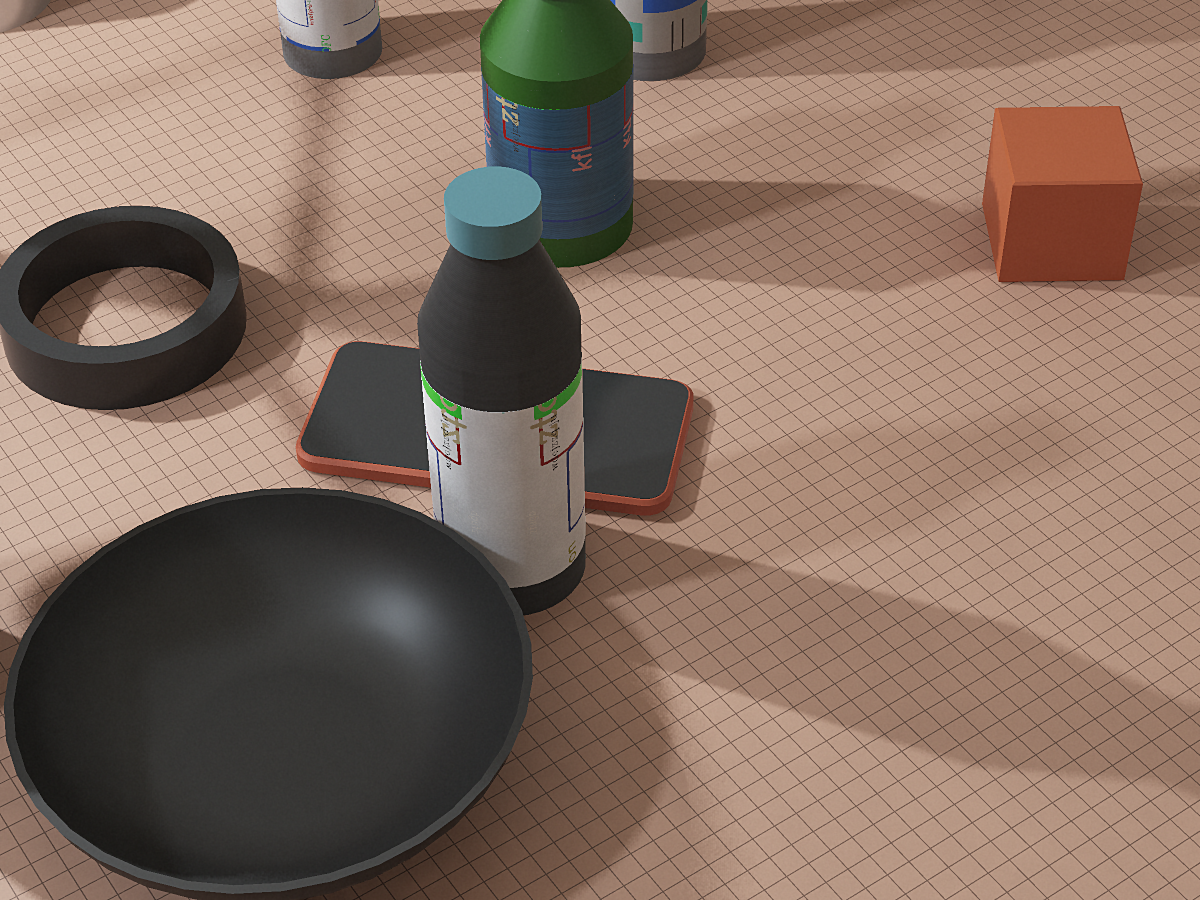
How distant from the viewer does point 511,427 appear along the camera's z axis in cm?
73.4

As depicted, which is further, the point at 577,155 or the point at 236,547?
the point at 577,155

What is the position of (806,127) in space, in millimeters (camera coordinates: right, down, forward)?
(90, -141, 1001)

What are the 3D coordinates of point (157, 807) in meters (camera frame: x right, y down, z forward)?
(-0.142, 0.115, 0.735)

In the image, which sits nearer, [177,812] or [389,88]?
[177,812]

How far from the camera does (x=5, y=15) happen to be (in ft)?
3.46

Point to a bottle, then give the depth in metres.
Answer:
[505,389], 0.723 metres

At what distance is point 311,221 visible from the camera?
0.96 meters

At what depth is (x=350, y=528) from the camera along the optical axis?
2.581 feet

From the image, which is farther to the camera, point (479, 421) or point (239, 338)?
point (239, 338)

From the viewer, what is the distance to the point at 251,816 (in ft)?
2.40

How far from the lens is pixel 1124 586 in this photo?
805 mm

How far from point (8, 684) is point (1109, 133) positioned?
47.7 cm

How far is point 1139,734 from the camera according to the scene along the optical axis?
0.76 metres

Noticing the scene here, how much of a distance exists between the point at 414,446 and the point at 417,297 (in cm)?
9.5

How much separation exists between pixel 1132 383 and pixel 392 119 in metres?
0.34

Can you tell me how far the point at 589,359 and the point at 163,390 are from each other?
0.17 m

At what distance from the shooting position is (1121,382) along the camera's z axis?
88.1 centimetres
